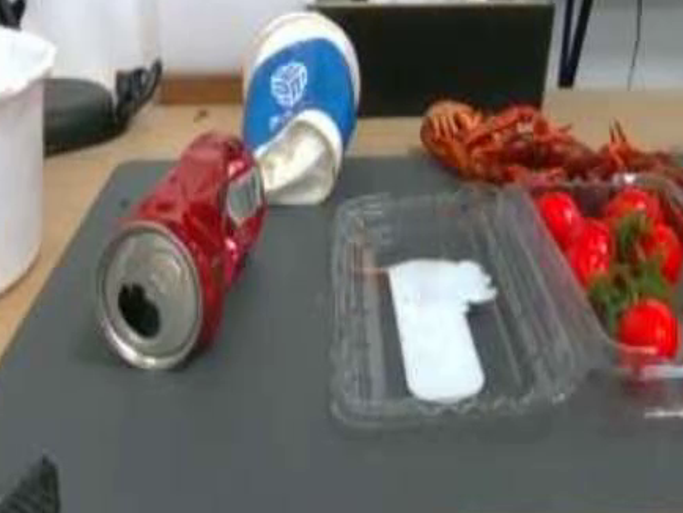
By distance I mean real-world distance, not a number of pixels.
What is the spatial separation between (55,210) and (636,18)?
9.018 feet

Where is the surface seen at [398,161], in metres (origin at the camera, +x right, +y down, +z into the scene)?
(0.045, -0.055, 0.631)

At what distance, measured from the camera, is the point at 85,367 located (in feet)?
1.19

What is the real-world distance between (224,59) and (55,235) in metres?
0.35

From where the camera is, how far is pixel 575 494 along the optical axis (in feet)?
0.94

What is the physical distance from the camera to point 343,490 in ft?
0.94

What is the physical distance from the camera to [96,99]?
2.264 ft

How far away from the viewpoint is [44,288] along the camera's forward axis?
0.43 m

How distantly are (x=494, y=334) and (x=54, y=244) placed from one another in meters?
0.28

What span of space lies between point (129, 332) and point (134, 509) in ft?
0.31

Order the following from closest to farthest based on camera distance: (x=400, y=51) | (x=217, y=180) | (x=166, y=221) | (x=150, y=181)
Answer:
1. (x=166, y=221)
2. (x=217, y=180)
3. (x=150, y=181)
4. (x=400, y=51)

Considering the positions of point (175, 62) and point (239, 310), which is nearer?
point (239, 310)

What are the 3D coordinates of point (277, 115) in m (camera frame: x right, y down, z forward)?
(-0.048, -0.075, 0.573)

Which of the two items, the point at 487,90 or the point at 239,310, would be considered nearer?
the point at 239,310

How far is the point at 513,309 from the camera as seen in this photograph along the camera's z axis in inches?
15.25

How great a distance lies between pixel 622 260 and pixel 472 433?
0.472ft

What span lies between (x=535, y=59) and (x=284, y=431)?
522 mm

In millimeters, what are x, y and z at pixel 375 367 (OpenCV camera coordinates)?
(15, 39, 358)

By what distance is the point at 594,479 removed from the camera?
0.963 ft

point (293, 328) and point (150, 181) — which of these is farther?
point (150, 181)

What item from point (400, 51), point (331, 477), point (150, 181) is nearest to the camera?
point (331, 477)

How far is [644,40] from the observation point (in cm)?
296.4

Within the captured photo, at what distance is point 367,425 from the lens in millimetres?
315
